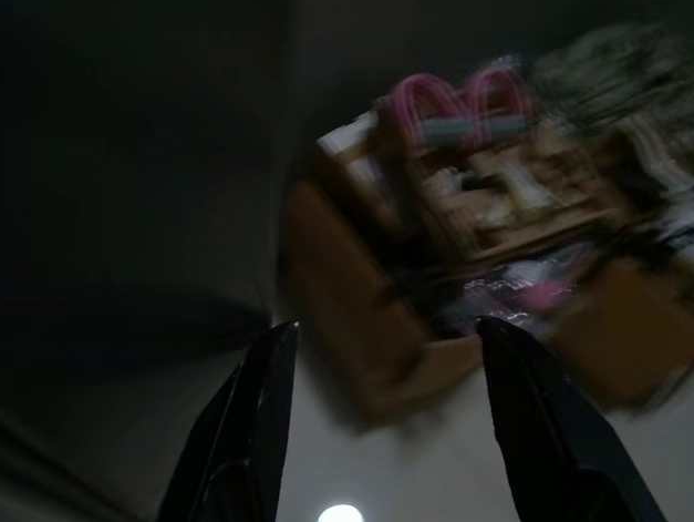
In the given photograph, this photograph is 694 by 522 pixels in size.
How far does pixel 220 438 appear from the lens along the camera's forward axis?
0.232 ft

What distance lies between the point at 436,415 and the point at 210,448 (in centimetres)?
86.1

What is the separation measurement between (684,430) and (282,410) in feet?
3.626

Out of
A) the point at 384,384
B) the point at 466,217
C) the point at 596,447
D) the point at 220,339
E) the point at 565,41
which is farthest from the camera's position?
the point at 565,41

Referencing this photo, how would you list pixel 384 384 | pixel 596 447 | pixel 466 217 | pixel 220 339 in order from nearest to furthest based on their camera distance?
pixel 596 447, pixel 220 339, pixel 466 217, pixel 384 384

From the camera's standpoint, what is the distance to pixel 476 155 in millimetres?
588

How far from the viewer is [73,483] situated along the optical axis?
86 mm

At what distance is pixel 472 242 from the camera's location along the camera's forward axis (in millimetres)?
531

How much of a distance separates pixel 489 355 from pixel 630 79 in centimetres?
101.4

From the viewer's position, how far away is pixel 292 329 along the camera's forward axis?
9.6 centimetres

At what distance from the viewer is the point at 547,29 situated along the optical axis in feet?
3.058

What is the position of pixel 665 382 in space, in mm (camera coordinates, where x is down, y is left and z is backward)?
(226, -591, -818)

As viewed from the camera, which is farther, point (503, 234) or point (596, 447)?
point (503, 234)

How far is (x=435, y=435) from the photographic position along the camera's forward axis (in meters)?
0.840

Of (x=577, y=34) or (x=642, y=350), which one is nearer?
(x=642, y=350)

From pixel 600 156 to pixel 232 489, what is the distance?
2.942 feet

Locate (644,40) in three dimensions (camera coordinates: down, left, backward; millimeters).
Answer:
(-470, -635, -931)

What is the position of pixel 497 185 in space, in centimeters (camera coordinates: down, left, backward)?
(-10.1, -20.1, -59.1)

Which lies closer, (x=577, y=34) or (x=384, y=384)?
(x=384, y=384)

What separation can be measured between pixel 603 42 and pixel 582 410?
3.583ft

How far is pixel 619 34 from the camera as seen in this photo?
3.046 ft

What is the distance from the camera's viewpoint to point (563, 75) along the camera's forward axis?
2.893 ft

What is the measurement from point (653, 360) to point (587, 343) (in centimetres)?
11.1
